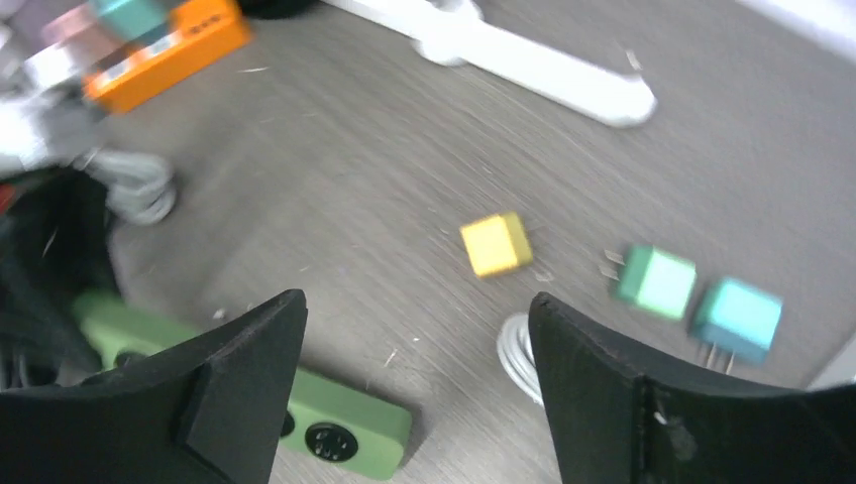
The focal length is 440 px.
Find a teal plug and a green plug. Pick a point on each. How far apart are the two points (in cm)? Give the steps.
Teal plug: pixel (738, 319), depth ≈ 29.3 cm
Green plug: pixel (657, 281), depth ≈ 30.6 cm
Offset across the image ≈ 5.4 cm
Depth offset = 30.6 - 29.3 = 1.3 cm
Distance = sqrt(offset across the image^2 + depth offset^2) = sqrt(5.4^2 + 1.3^2) = 5.6 cm
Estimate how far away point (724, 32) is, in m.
0.38
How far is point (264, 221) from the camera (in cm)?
38.7
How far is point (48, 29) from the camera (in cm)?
37.3
